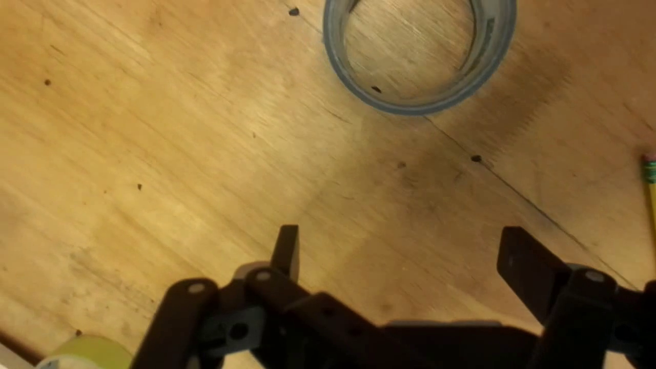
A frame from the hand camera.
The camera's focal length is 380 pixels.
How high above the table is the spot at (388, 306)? 0.000 metres.
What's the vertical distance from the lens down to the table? 0.247 metres.
